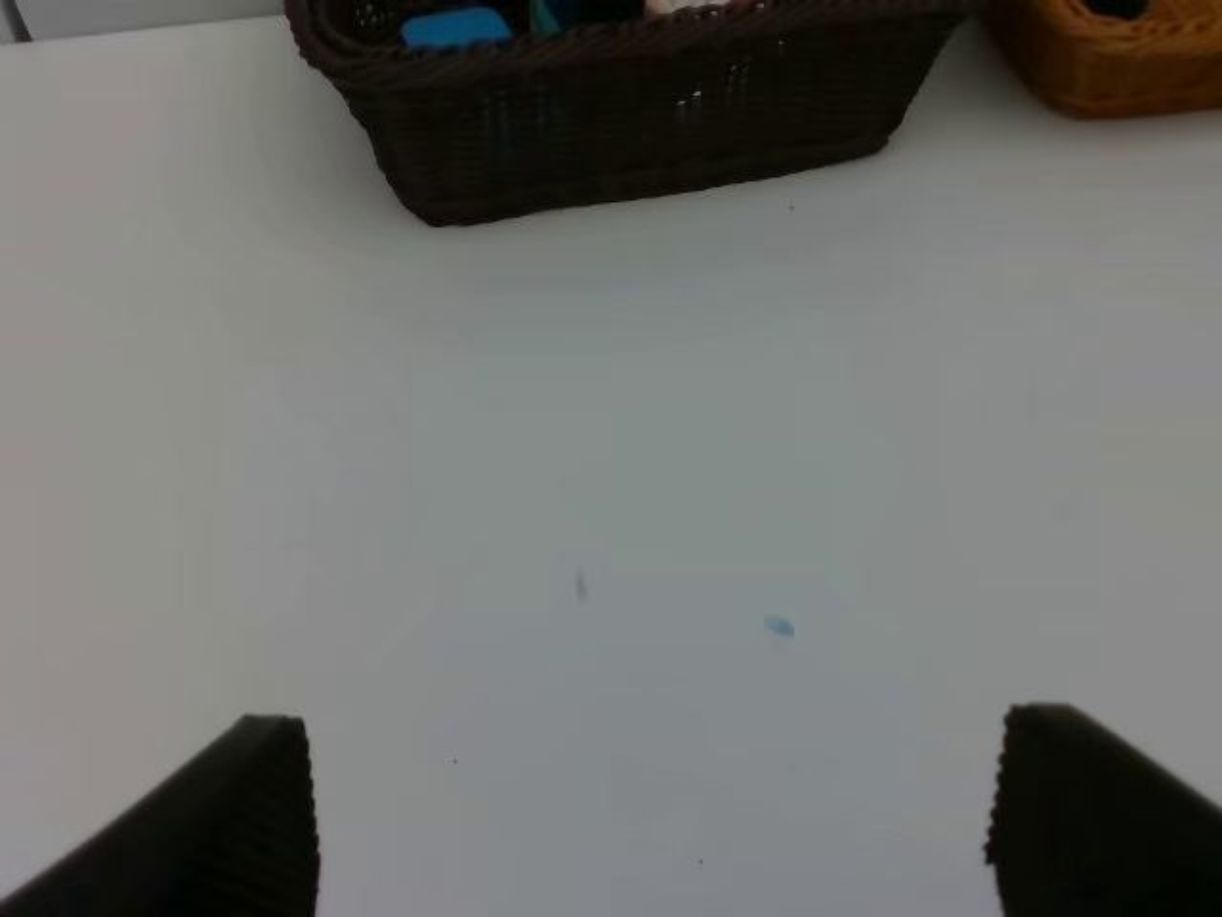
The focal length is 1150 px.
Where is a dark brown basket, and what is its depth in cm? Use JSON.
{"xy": [631, 134], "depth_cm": 51.3}
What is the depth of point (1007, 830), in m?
0.117
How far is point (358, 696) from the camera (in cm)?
38.7
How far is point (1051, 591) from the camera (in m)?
0.418
